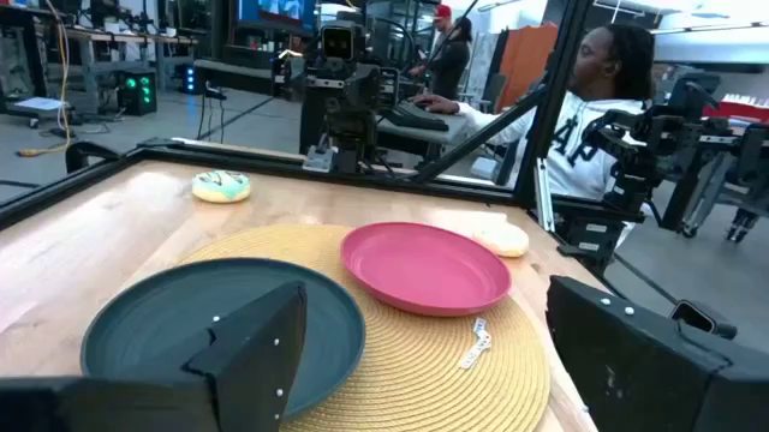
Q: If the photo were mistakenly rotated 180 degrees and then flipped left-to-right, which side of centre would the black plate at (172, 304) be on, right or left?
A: Left.
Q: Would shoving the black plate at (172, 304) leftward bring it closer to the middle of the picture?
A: No.
